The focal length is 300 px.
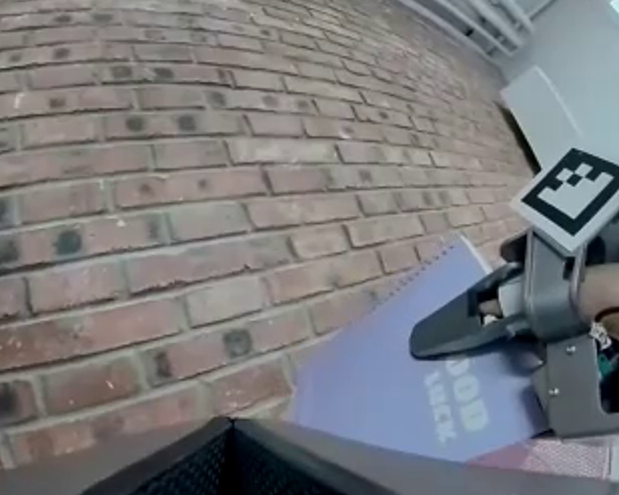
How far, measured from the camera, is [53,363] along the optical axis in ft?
0.790

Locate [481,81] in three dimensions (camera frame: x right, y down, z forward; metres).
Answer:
(1.065, -0.987, 1.670)

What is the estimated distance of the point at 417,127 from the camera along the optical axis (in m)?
0.869

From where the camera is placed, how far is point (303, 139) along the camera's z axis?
57.8cm

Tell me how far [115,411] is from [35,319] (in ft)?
0.467

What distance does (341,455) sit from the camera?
78mm

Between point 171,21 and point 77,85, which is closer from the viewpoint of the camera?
point 77,85

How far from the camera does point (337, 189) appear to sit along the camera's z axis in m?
0.578

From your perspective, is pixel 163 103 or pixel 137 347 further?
pixel 163 103

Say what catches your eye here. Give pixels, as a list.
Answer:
- notebook (415, 381)

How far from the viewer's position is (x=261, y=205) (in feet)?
1.531

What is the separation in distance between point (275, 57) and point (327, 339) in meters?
0.610

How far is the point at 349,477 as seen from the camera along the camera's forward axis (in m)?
0.066

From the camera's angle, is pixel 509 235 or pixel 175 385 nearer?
pixel 175 385

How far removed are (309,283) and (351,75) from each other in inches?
24.28

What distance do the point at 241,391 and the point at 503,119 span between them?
194.7 centimetres

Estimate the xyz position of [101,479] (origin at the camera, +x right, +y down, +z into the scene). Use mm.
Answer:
(-48, 57, 50)

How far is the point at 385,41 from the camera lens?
1.035 metres
